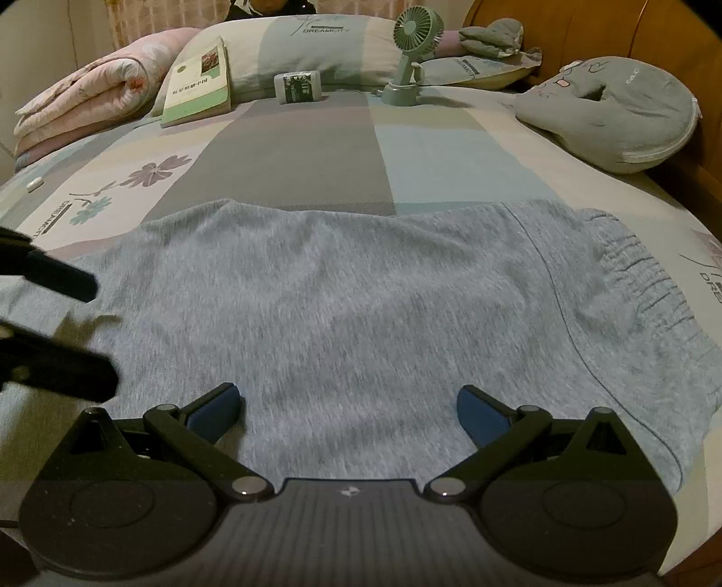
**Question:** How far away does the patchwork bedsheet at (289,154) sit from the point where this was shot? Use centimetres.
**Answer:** ~36.1 centimetres.

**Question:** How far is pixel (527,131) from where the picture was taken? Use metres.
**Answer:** ~0.441 metres.

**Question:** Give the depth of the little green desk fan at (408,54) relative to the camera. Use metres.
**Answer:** ~0.470 metres.

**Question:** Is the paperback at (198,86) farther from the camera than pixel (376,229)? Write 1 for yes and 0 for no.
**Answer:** 1

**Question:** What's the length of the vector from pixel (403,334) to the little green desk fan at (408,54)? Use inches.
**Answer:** ~22.5 inches.

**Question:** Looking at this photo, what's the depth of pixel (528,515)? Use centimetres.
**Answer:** ~4.3 centimetres.

